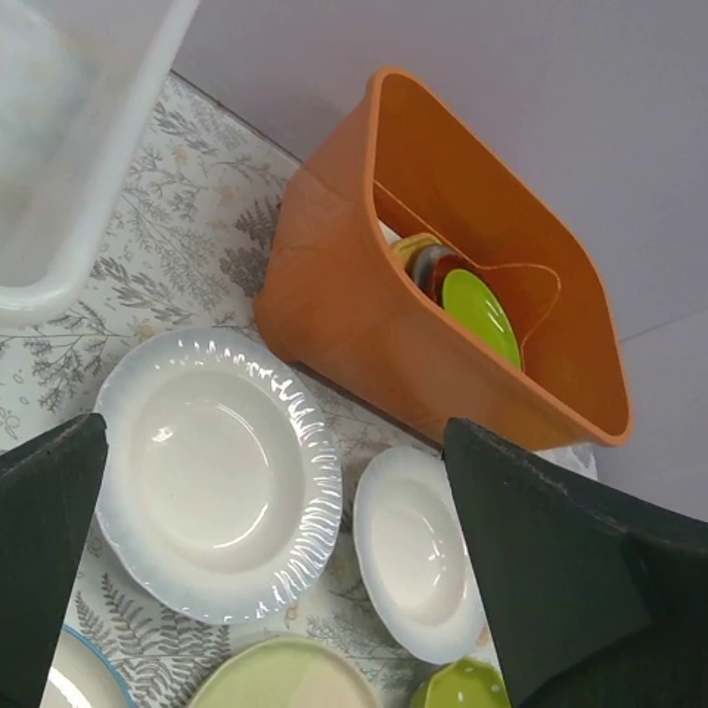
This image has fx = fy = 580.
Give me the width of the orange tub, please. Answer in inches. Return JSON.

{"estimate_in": 13.9}

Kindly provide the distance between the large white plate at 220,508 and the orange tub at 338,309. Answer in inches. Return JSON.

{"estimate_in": 6.9}

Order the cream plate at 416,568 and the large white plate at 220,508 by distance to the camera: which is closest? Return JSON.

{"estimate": "large white plate"}

